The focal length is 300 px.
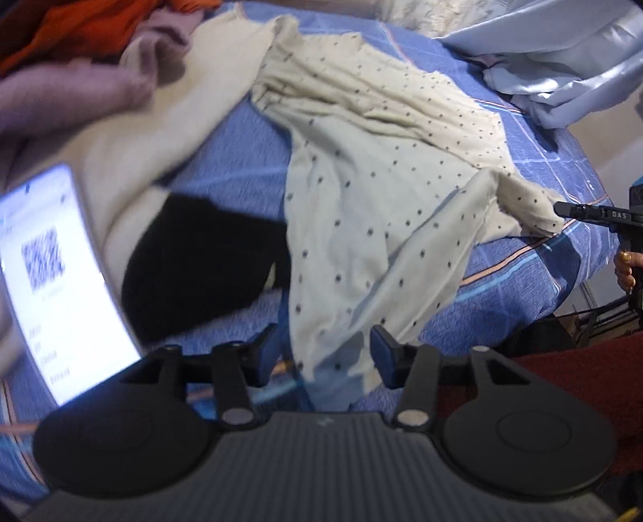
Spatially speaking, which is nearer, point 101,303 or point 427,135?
point 101,303

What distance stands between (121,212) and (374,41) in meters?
0.545

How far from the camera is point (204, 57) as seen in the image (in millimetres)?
279

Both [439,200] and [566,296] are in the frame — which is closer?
[439,200]

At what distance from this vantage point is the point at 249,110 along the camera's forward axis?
0.886ft

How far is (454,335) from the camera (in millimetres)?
235

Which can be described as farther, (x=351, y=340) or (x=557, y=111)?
(x=557, y=111)

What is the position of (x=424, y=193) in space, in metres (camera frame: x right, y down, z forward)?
(0.106, -0.070, 0.303)

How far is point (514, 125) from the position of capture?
0.553 meters

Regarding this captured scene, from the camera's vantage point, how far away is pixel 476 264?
28.3 centimetres

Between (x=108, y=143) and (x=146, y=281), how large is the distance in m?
0.109

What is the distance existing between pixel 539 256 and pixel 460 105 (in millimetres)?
306

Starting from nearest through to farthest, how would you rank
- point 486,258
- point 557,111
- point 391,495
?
point 391,495 → point 486,258 → point 557,111

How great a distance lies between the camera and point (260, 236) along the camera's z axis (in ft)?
0.618

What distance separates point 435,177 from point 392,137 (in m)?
0.070

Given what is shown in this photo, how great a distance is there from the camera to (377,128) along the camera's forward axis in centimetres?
32.8

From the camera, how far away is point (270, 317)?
0.182 metres

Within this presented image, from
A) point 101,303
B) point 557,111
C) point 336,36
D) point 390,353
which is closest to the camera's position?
point 390,353

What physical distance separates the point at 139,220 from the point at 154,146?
0.214 feet

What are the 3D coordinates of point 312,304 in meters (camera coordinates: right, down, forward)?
(-0.009, 0.030, 0.192)

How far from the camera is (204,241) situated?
0.171 metres

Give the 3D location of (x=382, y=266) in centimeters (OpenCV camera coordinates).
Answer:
(4.1, 0.6, 21.3)
